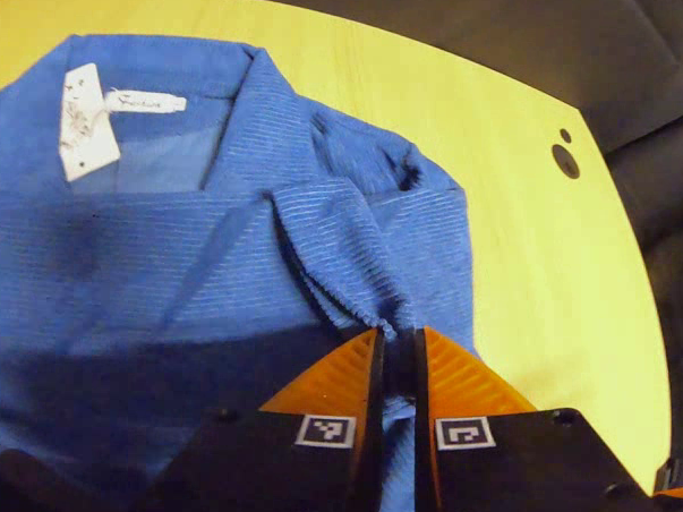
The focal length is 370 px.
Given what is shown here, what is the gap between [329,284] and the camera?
15.5cm

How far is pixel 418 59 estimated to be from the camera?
304 millimetres

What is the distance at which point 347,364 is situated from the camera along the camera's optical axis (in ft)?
0.429

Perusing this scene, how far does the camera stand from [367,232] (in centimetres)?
16.7

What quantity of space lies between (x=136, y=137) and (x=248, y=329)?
0.428ft

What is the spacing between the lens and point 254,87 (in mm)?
183

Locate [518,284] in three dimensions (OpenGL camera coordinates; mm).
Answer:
(141, -30, -267)

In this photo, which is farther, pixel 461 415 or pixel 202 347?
pixel 202 347

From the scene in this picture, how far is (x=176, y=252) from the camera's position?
156mm

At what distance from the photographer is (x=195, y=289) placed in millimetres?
157

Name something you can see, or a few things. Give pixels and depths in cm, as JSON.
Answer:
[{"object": "blue sleeve", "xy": [356, 245], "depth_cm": 16.4}]

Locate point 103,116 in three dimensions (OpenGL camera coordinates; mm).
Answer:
(-137, 79, -155)

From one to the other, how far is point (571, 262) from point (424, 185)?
0.211 meters

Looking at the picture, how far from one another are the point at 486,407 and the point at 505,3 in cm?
37.6

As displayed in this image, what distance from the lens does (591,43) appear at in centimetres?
28.0

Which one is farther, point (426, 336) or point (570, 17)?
point (570, 17)

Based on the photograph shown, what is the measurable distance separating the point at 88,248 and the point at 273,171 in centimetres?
10.3

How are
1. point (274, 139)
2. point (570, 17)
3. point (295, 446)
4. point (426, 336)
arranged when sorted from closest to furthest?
point (295, 446) < point (426, 336) < point (274, 139) < point (570, 17)
